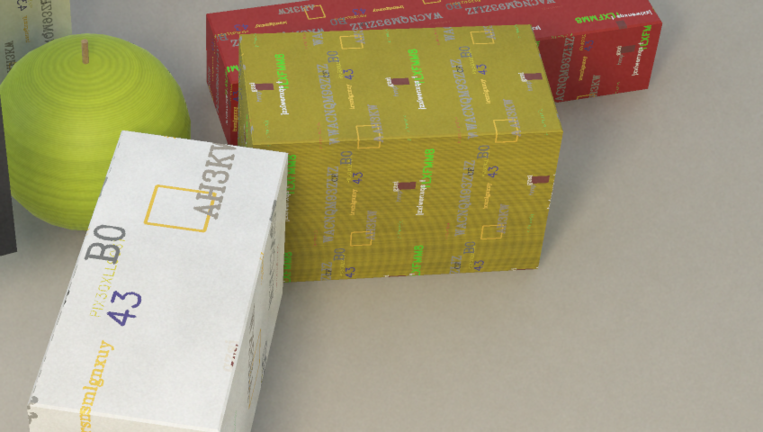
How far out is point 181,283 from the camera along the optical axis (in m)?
0.610

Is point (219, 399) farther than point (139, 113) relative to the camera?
No

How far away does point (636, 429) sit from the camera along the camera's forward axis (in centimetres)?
67.7

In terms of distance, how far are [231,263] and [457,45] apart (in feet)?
0.478

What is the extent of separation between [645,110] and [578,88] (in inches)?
1.25

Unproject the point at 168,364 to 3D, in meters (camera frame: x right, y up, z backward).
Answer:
(-0.068, -0.047, -0.585)

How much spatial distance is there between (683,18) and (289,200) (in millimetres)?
258

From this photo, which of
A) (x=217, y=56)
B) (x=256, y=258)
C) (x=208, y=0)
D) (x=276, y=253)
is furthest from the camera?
(x=208, y=0)

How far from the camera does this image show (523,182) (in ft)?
2.278

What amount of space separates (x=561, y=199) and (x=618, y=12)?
0.295 feet

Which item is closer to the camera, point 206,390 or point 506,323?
point 206,390

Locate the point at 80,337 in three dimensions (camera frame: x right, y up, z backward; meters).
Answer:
(-0.097, -0.039, -0.591)

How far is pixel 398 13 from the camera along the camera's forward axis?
77.8 cm

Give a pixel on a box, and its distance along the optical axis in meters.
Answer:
(405, 148), 0.673 meters

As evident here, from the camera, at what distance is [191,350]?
1.935 ft

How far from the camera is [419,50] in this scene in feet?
2.311

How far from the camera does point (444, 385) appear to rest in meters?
0.686

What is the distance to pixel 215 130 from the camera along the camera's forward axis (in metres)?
0.777
